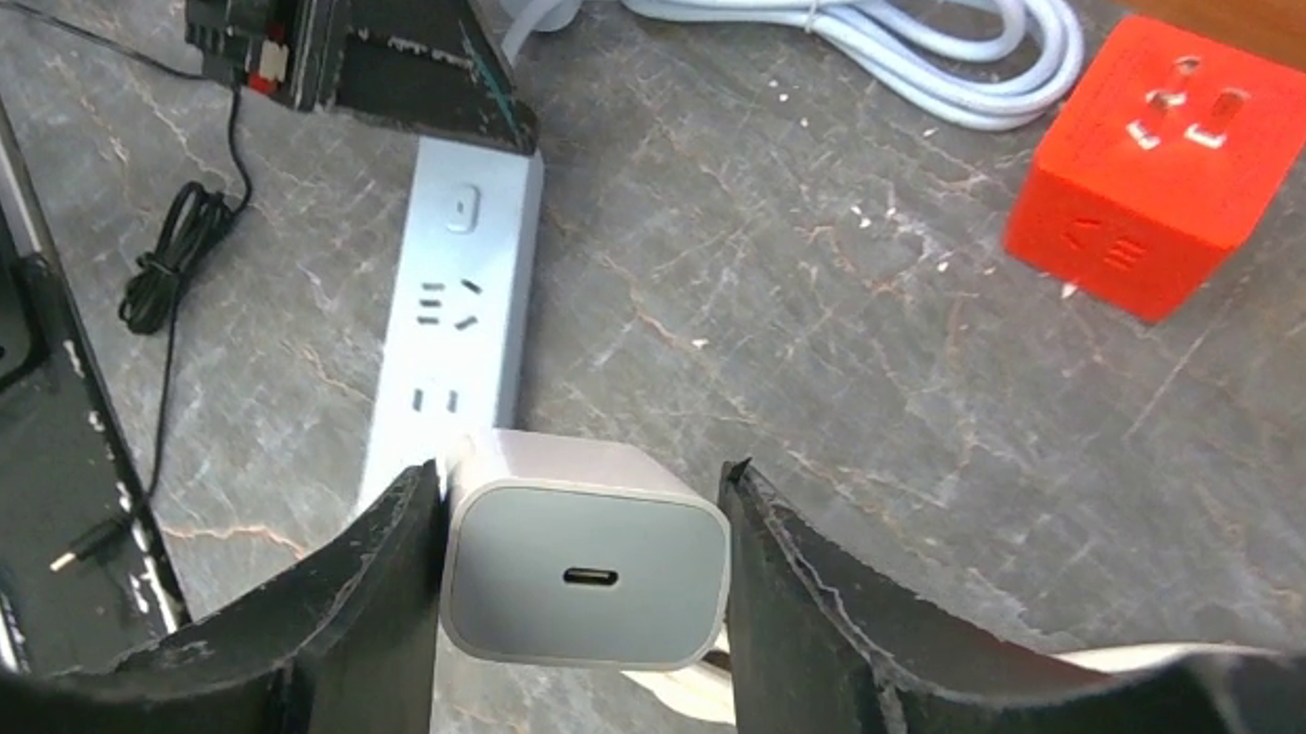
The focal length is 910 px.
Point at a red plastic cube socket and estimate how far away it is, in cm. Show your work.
Position in the image: (1185, 126)
Endpoints: (1066, 107), (1256, 221)
Span in the image = √((1256 − 1066)² + (221 − 107)²) = 222 px
Real span ≈ 6.0 cm
Distance from the camera = focal length × real span ÷ span in the image = 910 × 6.0 ÷ 222 = 24.6 cm
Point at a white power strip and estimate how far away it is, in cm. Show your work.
Position in the image: (449, 368)
Endpoints: (391, 322), (520, 343)
Span in the image = √((520 − 391)² + (343 − 322)²) = 131 px
Real span ≈ 4.6 cm
Distance from the camera = focal length × real span ÷ span in the image = 910 × 4.6 ÷ 131 = 32.0 cm
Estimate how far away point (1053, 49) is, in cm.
30.8
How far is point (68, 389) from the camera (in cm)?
36.6
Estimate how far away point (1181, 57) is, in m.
0.264
